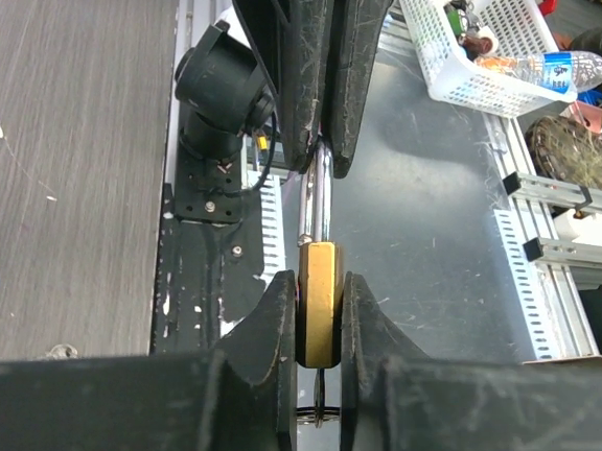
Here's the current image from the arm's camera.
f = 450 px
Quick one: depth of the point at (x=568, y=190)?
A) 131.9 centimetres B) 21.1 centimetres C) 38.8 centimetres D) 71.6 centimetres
D) 71.6 centimetres
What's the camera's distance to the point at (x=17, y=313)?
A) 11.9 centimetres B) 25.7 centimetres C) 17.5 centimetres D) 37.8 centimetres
D) 37.8 centimetres
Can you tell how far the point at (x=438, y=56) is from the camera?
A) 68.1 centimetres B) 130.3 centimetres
A) 68.1 centimetres
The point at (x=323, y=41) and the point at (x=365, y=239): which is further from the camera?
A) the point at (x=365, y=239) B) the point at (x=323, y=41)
A) the point at (x=365, y=239)
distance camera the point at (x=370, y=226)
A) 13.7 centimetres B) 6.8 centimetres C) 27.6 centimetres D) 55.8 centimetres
D) 55.8 centimetres
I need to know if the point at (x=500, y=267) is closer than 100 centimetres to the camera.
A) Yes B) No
A) Yes
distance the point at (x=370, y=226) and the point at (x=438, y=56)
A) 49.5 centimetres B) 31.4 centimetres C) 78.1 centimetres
B) 31.4 centimetres
